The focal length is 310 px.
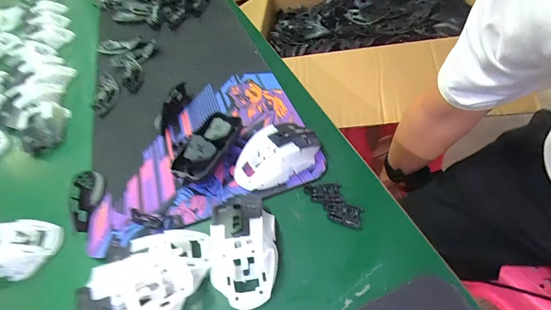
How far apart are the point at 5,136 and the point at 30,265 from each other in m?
0.28

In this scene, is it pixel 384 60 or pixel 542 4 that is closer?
pixel 542 4

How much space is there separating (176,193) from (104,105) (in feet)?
0.78

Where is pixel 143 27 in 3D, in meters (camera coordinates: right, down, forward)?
(-0.297, -0.287, 0.702)

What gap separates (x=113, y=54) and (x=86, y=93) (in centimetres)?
10.9

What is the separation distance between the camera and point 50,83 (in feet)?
1.90

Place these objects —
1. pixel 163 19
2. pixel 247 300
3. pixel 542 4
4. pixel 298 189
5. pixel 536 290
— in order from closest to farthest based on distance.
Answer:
pixel 542 4 < pixel 247 300 < pixel 298 189 < pixel 536 290 < pixel 163 19

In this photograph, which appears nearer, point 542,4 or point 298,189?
point 542,4

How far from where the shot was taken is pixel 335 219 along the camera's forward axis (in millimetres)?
340

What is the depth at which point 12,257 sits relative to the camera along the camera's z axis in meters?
0.34

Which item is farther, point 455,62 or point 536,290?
point 536,290

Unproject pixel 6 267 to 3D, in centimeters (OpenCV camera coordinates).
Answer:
(-29.4, 12.4, 34.1)

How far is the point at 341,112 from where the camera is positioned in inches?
23.05

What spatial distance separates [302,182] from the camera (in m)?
0.38

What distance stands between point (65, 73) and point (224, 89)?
1.147 ft

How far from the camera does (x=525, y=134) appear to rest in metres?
0.46

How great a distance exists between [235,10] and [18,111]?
1.476ft

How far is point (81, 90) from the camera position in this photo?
0.58 m

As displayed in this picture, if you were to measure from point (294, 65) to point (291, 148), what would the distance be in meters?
0.32

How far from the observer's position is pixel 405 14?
2.415 feet

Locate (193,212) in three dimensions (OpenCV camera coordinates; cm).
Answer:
(-9.5, 6.7, 36.3)

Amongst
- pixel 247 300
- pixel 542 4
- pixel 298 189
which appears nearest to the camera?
pixel 542 4

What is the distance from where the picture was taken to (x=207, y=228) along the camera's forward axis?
35.7cm
